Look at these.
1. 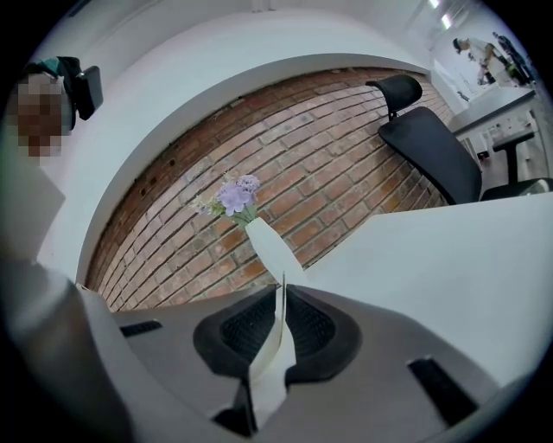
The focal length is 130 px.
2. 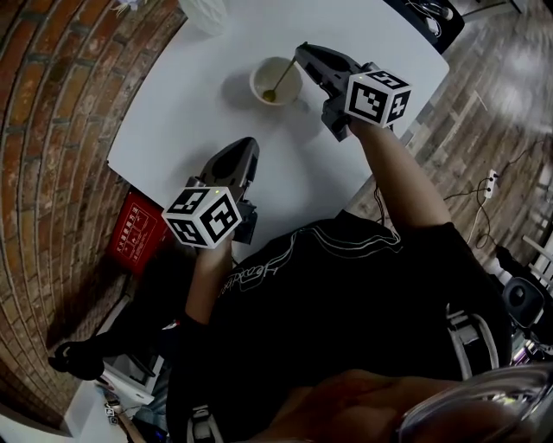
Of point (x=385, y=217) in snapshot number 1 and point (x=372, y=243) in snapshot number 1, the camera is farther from point (x=385, y=217) in snapshot number 1.
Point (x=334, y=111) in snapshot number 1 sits 44.5 centimetres from the camera.
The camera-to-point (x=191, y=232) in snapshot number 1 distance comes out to 41.7 centimetres.
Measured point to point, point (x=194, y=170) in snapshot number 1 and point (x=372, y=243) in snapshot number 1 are 62.3 centimetres apart.
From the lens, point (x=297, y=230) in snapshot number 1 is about 42.0 centimetres away.
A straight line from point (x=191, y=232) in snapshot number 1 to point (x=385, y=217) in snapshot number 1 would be 64.6 centimetres long.
